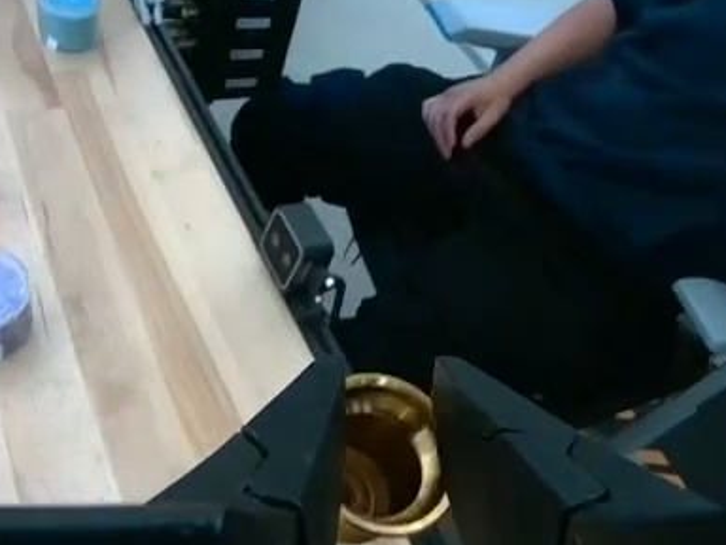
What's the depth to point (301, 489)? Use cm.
about 6.1 cm
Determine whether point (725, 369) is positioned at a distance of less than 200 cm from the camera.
yes
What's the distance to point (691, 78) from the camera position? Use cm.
about 66.0 cm
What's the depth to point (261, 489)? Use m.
about 0.061 m
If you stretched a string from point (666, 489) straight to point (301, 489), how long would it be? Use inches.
about 1.5 in
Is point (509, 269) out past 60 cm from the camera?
yes
